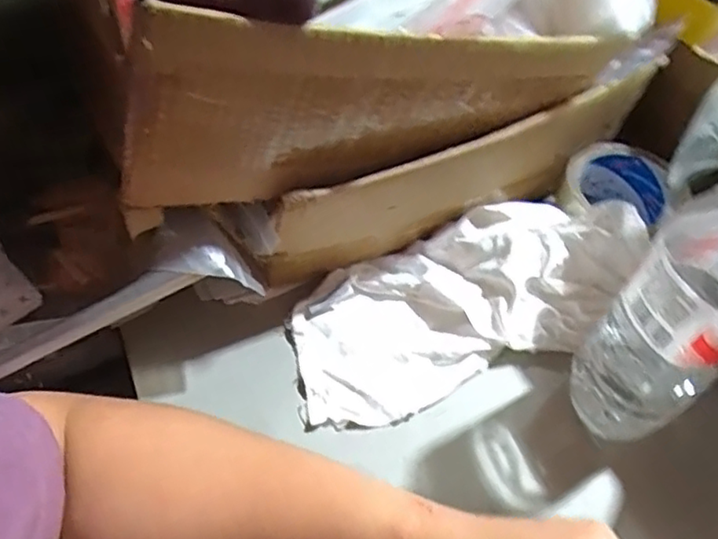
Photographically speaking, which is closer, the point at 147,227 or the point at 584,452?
the point at 147,227

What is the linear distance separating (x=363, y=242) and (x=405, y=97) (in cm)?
12.9

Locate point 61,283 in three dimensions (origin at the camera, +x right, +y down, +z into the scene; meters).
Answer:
(-0.180, 0.008, 0.380)

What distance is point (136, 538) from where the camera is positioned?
0.985ft

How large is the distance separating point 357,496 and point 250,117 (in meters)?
0.187

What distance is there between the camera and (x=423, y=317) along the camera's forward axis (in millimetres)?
452

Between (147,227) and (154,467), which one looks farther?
(147,227)

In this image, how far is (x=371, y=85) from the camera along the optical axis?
0.318 m

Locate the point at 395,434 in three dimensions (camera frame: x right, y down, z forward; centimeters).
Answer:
(2.3, 10.5, 40.1)

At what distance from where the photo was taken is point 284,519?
289mm

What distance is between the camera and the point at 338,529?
0.930 feet

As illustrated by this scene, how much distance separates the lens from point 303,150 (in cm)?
34.0

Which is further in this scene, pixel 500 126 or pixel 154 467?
pixel 500 126

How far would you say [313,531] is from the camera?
28.6cm

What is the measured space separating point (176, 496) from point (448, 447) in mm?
177

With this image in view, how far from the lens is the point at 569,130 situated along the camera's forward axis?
0.435 meters

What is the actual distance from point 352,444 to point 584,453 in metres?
0.147

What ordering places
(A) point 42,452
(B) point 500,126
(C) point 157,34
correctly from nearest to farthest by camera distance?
(C) point 157,34
(A) point 42,452
(B) point 500,126

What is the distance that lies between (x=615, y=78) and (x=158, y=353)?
37.4 centimetres

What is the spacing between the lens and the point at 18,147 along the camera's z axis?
517mm

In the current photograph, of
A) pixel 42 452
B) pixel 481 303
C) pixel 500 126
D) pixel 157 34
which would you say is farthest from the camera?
pixel 481 303

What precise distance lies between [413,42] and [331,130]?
6.3 cm

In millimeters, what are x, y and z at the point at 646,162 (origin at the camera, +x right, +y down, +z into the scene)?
(227, -84, 495)
